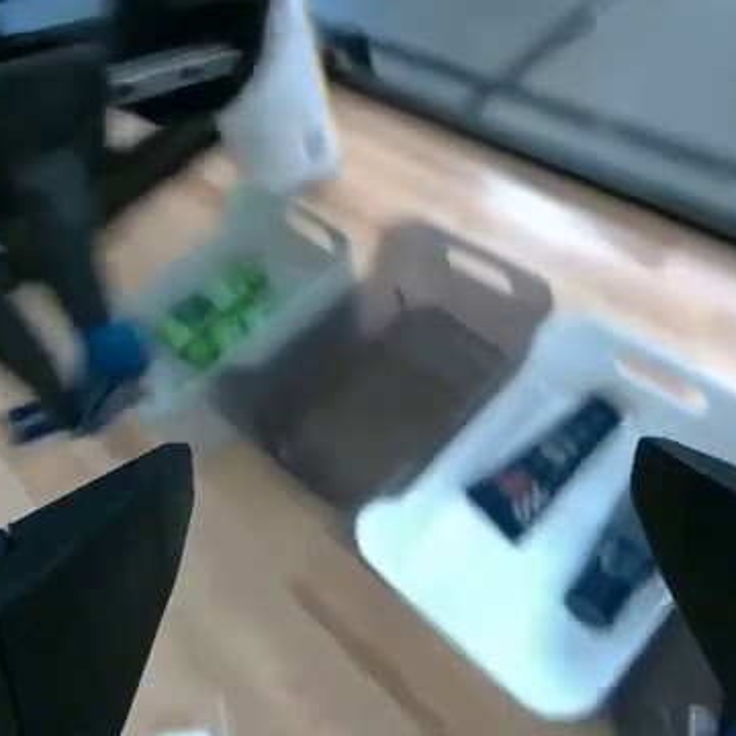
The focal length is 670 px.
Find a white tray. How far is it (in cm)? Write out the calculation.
Position in the image: (483, 583)
Opposite edges: (456, 645), (661, 351)
Apparent size = sqrt((661 - 456)**2 + (645 - 351)**2) = 358 px
Physical size ~ 20.3 cm
Depth = focal length * physical size / apparent size = 670 * 20.3 / 358 = 38.0 cm
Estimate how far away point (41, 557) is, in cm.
6.8
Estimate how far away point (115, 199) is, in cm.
66.8
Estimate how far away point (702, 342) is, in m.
0.467
